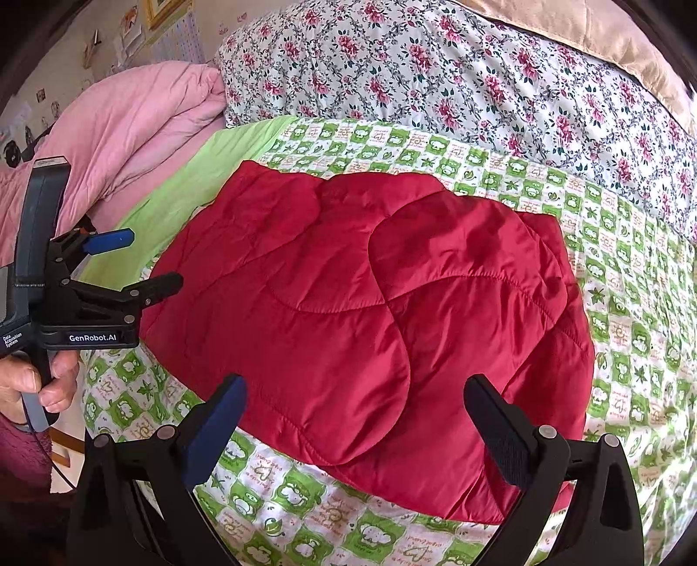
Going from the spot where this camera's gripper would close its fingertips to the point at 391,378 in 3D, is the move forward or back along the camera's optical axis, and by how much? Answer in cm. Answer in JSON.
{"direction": "forward", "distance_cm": 3.7}

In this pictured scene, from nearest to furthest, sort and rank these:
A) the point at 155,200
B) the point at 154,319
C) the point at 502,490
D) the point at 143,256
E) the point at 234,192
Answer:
1. the point at 502,490
2. the point at 154,319
3. the point at 234,192
4. the point at 143,256
5. the point at 155,200

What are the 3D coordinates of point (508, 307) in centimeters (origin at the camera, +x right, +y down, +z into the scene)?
(11.4, 0.6, 17.4)

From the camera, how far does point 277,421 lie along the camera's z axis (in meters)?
0.17

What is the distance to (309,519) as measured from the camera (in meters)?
0.17

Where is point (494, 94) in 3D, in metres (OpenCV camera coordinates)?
(0.246, -0.355, 0.315)

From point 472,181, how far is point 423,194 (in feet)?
0.72

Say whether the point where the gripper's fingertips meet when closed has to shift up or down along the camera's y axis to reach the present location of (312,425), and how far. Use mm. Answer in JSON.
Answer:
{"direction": "down", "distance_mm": 46}

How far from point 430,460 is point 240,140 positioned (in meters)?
0.77

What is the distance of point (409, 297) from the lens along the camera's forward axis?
0.19 metres

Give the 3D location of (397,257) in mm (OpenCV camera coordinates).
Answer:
(35, -32, 209)

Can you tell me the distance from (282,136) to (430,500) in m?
0.70

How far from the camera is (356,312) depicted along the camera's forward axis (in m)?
0.19

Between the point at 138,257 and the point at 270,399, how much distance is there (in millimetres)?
476

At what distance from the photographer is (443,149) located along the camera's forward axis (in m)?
0.43

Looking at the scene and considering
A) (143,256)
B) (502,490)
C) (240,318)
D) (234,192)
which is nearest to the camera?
(502,490)

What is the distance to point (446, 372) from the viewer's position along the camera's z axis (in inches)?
6.21

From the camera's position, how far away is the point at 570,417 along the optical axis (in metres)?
0.12

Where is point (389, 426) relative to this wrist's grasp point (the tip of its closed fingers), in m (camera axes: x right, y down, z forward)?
(0.022, 0.044, 0.023)

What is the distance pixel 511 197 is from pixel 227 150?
0.69m

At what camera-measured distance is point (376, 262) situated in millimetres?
210

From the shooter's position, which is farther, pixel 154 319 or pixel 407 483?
pixel 154 319

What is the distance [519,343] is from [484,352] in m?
0.03

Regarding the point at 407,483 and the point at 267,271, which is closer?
the point at 407,483

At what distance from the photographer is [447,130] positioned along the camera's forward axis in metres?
0.43

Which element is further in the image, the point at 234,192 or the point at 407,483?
the point at 234,192

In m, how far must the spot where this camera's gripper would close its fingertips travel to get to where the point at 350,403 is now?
0.04
